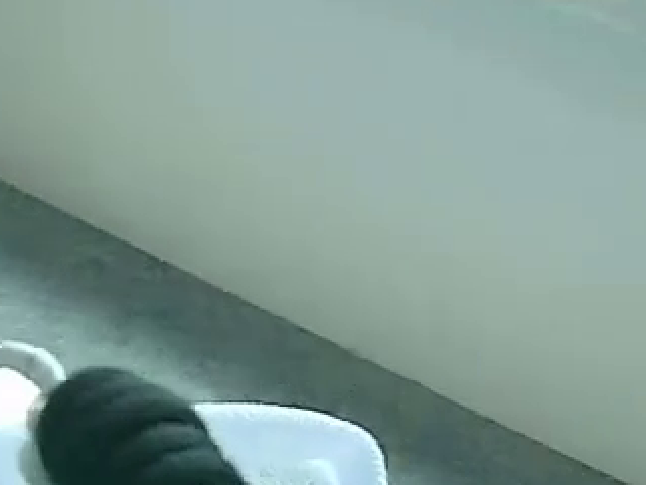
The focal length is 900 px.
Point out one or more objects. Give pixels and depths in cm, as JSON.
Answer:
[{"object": "white wall", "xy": [288, 97], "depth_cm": 53.9}, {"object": "pouch", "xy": [318, 467], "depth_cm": 15.4}]

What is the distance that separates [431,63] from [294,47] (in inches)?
3.12

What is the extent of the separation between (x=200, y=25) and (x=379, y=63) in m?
0.112

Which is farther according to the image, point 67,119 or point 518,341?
point 67,119

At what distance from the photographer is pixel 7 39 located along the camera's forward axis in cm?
59.5

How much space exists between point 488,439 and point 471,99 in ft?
0.667

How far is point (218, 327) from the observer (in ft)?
1.913

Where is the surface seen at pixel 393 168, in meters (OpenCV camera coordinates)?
(0.040, -0.042, 0.532)

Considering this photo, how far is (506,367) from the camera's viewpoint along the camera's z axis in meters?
0.546

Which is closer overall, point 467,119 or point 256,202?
point 467,119

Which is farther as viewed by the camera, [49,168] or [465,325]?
[49,168]

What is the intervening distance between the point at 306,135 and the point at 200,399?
16.7 cm

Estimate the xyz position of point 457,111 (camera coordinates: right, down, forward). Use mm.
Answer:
(73, -70, 508)

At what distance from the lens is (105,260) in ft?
2.030

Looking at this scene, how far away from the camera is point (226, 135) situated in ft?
1.842

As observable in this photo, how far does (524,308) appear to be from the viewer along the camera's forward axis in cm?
53.2

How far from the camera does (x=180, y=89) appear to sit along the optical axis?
56.3 centimetres

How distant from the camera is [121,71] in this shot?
0.573m
